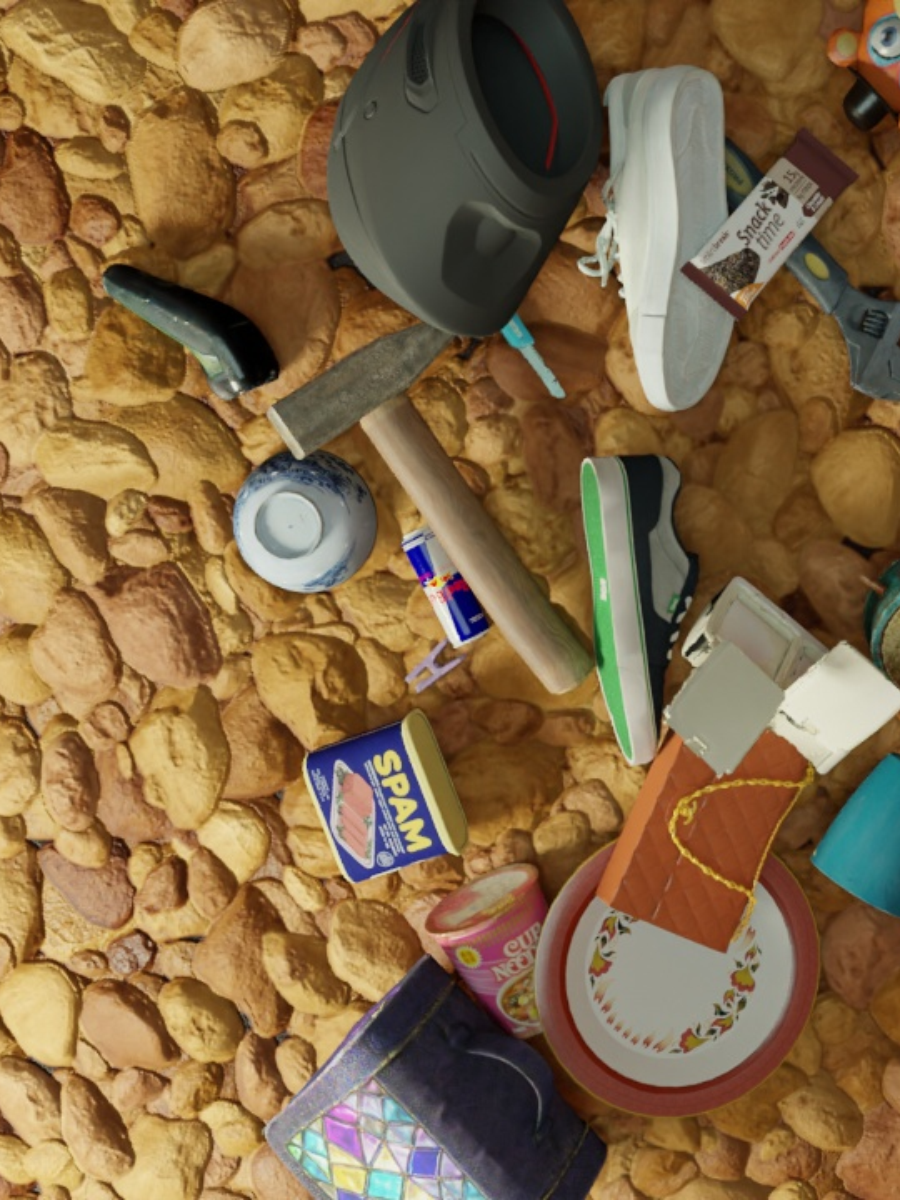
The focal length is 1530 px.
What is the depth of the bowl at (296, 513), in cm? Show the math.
Opposite edges: (232, 522), (377, 522)
Real span ~ 11.1 cm
Span in pixels = 377 - 232 = 145 px
Distance = focal length * real span / span in pixels = 1530 * 11.1 / 145 = 117.1 cm
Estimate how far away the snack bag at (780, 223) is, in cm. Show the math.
Opposite edges: (832, 152), (708, 296)
Real span ~ 13.7 cm
Span in pixels = sqrt((832 - 708)**2 + (296 - 152)**2) = 190 px
Distance = focal length * real span / span in pixels = 1530 * 13.7 / 190 = 110.3 cm
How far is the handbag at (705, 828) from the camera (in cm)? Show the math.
Opposite edges: (772, 730), (673, 934)
Real span ~ 17.0 cm
Span in pixels = sqrt((772 - 673)**2 + (934 - 730)**2) = 227 px
Distance = focal length * real span / span in pixels = 1530 * 17.0 / 227 = 114.6 cm
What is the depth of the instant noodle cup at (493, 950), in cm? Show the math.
Opposite edges: (522, 863), (522, 1038)
Real span ~ 13.6 cm
Span in pixels = 1038 - 863 = 175 px
Distance = focal length * real span / span in pixels = 1530 * 13.6 / 175 = 118.9 cm
